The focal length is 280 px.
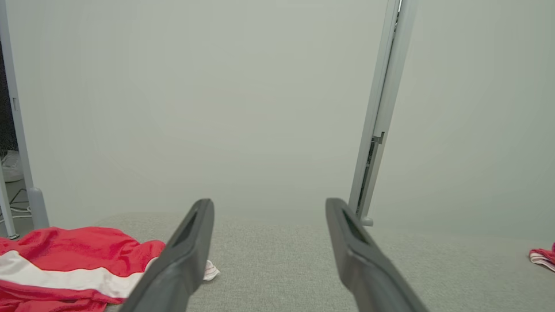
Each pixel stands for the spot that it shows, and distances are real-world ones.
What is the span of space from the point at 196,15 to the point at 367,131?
539 millimetres

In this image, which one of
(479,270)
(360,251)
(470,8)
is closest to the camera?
(360,251)

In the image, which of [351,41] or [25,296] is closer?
[25,296]

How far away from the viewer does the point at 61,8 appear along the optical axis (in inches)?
28.29

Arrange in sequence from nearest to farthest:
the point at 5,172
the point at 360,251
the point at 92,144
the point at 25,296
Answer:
the point at 360,251 < the point at 25,296 < the point at 92,144 < the point at 5,172

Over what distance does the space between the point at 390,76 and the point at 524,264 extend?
0.523 meters

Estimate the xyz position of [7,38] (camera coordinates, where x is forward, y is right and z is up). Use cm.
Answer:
(72.4, -70.5, 30.9)

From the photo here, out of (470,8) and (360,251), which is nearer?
(360,251)

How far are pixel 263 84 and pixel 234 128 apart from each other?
143 mm

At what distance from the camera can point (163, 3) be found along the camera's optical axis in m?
0.722

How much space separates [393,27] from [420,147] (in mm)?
330

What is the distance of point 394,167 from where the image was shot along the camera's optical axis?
2.700 feet

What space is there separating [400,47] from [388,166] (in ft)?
1.047

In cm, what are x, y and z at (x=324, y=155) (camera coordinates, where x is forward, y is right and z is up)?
(81.8, 13.5, 0.0)

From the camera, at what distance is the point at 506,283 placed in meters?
0.355

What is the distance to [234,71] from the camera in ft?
2.501

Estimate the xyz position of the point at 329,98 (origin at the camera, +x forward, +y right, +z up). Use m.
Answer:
(0.779, 0.138, 0.153)

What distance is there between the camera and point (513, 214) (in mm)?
862

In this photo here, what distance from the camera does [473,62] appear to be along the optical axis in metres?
0.753

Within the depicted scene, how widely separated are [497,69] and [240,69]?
683 millimetres

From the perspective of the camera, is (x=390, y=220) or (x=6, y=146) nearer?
(x=390, y=220)

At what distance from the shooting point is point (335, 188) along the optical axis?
2.764 ft

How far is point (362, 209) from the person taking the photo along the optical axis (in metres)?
0.857
